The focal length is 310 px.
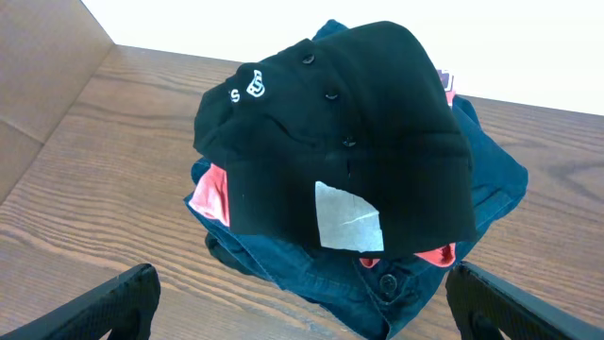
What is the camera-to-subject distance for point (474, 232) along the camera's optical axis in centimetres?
23.5

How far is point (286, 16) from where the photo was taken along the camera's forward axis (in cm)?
40.2

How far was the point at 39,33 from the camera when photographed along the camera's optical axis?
0.429 m

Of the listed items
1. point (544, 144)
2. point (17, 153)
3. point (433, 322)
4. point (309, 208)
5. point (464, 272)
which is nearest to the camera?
point (464, 272)

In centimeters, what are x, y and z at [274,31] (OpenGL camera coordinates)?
(-4.3, 19.6, -43.0)

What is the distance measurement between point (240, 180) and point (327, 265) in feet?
0.355

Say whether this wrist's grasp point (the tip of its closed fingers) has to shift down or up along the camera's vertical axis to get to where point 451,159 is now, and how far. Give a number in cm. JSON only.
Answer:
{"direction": "up", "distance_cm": 4.2}

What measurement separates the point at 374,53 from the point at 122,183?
37.8 centimetres

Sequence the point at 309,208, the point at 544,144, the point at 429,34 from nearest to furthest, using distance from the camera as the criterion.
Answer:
1. the point at 309,208
2. the point at 429,34
3. the point at 544,144

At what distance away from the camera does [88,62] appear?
513 mm

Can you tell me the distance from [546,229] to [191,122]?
489 mm

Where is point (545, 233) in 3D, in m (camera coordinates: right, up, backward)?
(0.281, -0.073, -0.353)

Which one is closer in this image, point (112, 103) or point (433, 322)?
point (433, 322)

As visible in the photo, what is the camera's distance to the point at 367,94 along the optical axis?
0.775 feet

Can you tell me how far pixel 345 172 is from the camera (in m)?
0.221

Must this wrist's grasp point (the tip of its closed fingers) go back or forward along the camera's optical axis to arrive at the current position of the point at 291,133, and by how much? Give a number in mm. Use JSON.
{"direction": "forward", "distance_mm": 137}

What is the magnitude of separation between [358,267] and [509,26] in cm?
31.0

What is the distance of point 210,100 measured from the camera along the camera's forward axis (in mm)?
274

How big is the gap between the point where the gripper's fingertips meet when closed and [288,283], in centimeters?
19.8

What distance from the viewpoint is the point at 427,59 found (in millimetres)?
262

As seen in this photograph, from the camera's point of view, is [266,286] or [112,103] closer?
[266,286]

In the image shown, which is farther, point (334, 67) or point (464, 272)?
point (334, 67)

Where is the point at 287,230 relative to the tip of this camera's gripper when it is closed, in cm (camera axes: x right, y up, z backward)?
(-1.3, -1.4, -14.7)

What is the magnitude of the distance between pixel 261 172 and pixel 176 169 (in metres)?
0.243

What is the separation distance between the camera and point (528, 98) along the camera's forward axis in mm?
417

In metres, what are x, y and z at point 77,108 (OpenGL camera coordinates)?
(-0.371, 0.102, -0.496)

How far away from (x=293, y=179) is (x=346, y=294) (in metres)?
0.119
